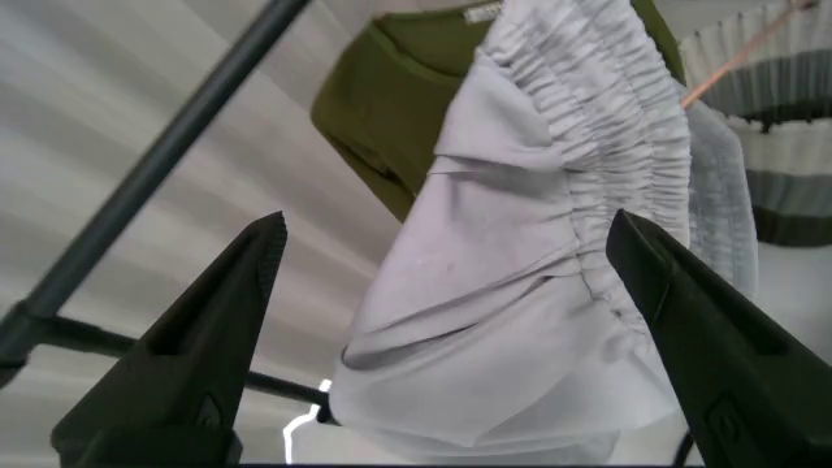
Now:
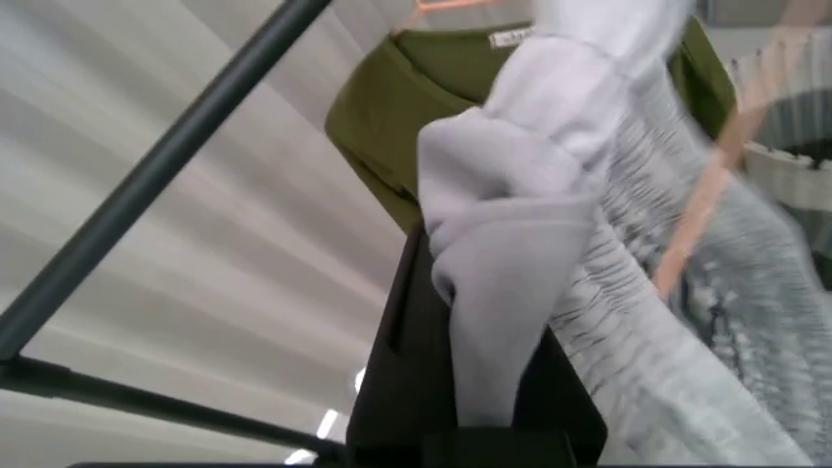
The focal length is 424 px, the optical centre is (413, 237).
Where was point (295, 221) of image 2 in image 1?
[285, 199]
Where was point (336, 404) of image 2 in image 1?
[327, 374]
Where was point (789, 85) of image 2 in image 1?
[748, 54]
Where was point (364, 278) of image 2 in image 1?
[354, 253]
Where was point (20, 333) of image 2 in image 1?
[61, 296]
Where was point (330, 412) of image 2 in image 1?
[325, 382]
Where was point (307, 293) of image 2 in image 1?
[299, 268]
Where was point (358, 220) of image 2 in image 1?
[345, 196]
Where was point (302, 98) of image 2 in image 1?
[286, 77]
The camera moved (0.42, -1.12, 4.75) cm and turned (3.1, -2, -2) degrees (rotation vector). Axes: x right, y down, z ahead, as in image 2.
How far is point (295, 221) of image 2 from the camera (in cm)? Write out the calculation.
Match in image 1: (285, 199)
Lens distortion: small
Without the rotation = (285, 199) rotated by (-3.1, 2, 2) degrees = (302, 218)
Parallax in x = 302 − 295 = 7 px, too small to triangulate
Estimated depth ≈ 104.2 cm
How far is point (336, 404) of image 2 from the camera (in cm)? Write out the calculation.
Match in image 1: (327, 374)
Lens distortion: small
Without the rotation = (327, 374) rotated by (-3.1, 2, 2) degrees = (336, 396)
Parallax in y = 396 − 404 = -8 px, too small to triangulate
Estimated depth ≈ 137.3 cm
